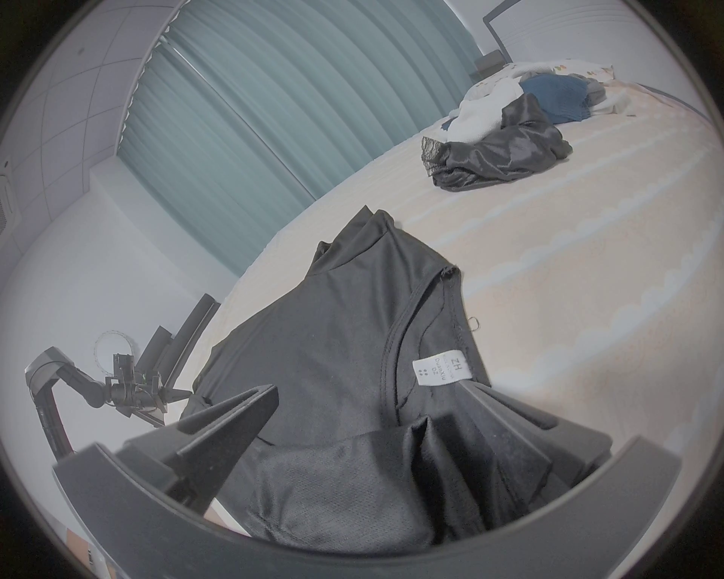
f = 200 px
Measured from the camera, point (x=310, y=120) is 109 cm away.
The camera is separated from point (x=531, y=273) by 11 cm.
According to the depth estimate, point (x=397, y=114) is 103 cm from the camera.
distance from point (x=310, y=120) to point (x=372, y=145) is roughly 49 cm
